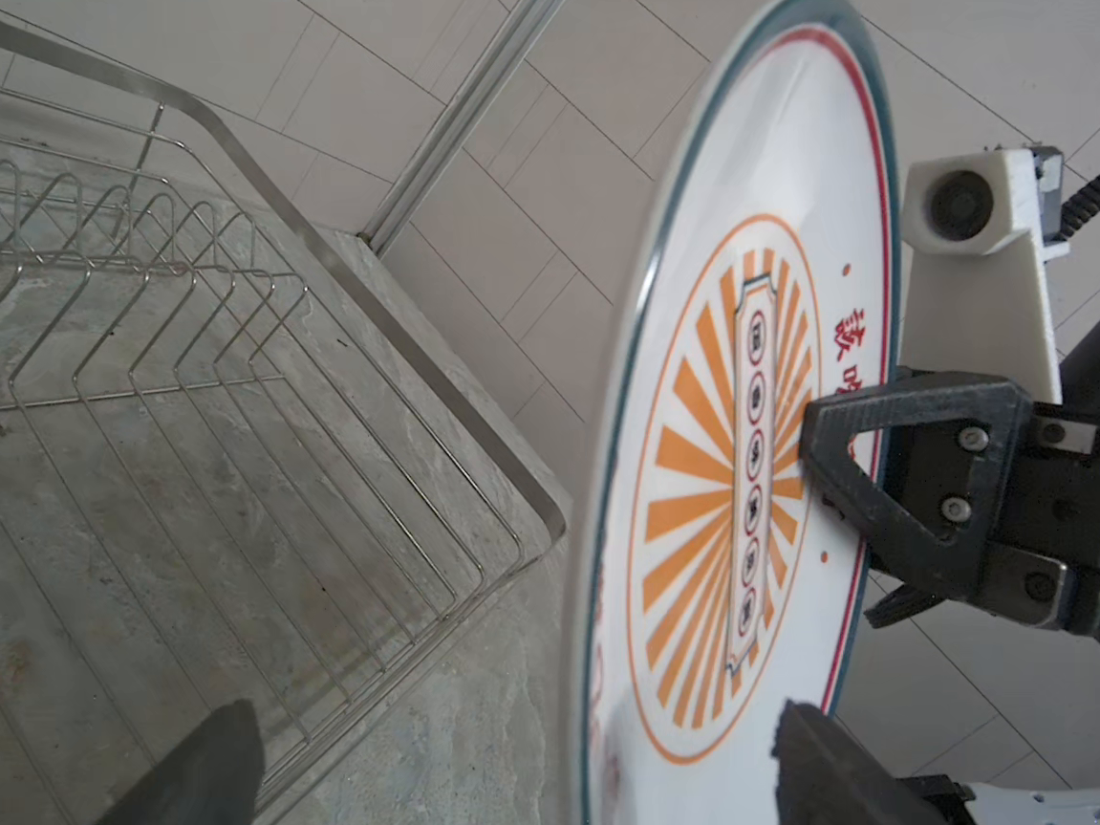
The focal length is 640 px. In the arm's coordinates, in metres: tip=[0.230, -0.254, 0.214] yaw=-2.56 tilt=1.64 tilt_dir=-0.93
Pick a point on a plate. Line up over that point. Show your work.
Plate: pixel (711, 510)
Going straight down, the gripper lands at: (507, 740)
Error right in the picture ≈ 0.031 m
Error up in the picture ≈ 0.048 m
Picture right, in the arm's axes = (cos(yaw), sin(yaw)) = (cos(-2.56), sin(-2.56)) = (-0.836, -0.549)
Picture up, in the arm's axes = (-sin(yaw), cos(yaw)) = (0.549, -0.836)
Move = error right · picture right + error up · picture up = 0.031 · (-0.836, -0.549) + 0.048 · (0.549, -0.836) = (0.000, -0.057) m
Target = tip + move = (0.230, -0.254) + (0.000, -0.057) = (0.230, -0.311) m
Distance to move = √(0.000² + (-0.057)²) = 0.057 m
Already lined up (within 0.02 m)? 0.057 ≥ 0.02, so no
